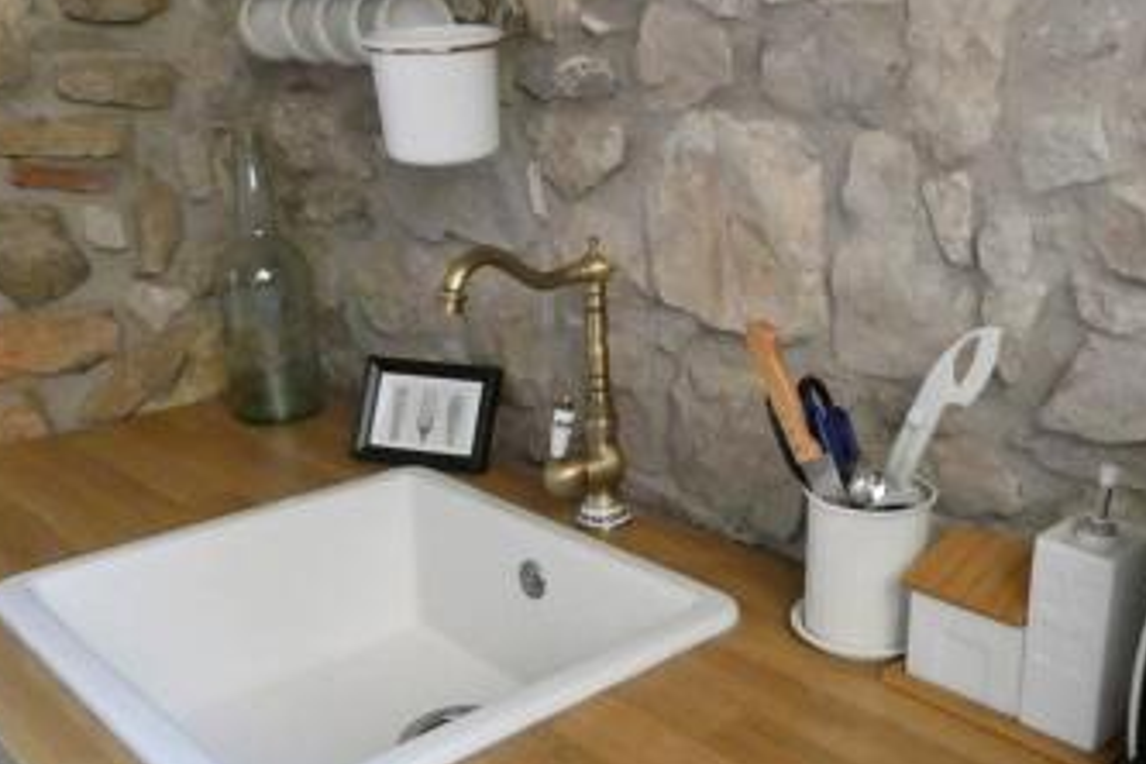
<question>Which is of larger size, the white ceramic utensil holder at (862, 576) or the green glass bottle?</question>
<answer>the green glass bottle</answer>
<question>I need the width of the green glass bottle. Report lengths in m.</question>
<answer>roughly 0.11 m</answer>
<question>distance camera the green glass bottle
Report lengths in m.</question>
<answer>roughly 1.92 m</answer>
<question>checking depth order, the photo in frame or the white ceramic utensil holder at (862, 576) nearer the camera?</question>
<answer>the white ceramic utensil holder</answer>
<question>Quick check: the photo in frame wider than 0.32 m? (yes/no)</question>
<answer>no</answer>
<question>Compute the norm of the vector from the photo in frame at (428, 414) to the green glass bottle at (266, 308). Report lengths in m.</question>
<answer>roughly 0.30 m</answer>
